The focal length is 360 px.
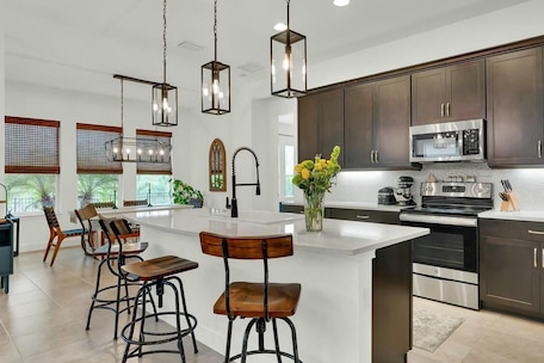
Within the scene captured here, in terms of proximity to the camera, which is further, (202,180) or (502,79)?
(202,180)

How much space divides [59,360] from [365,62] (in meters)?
4.57

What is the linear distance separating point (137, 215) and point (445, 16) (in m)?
3.77

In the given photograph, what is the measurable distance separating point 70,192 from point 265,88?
4.26m

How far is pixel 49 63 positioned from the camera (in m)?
5.59

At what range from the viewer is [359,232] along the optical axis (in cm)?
224

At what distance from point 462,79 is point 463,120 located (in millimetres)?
437

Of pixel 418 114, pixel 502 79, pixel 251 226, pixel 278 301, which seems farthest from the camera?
pixel 418 114

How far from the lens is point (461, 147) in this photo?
3.71 meters

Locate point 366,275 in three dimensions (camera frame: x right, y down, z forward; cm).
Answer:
(51, 50, 192)

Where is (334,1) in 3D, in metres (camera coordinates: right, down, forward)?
(0.63, -1.79, 3.52)

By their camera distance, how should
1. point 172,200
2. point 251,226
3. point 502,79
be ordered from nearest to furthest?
point 251,226 < point 502,79 < point 172,200

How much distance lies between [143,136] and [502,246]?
23.4 feet

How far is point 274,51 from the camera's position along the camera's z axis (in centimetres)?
248

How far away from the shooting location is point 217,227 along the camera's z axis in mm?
2612

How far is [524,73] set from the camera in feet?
10.9

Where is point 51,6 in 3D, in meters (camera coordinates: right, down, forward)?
(-2.22, -1.78, 3.73)

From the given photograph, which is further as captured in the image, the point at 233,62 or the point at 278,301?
the point at 233,62

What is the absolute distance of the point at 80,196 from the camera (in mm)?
7389

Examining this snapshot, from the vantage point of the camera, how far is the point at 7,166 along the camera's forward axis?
6.56 metres

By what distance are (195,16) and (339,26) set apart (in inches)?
64.1

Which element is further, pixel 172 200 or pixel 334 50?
pixel 172 200

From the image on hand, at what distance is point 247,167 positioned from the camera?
663 centimetres
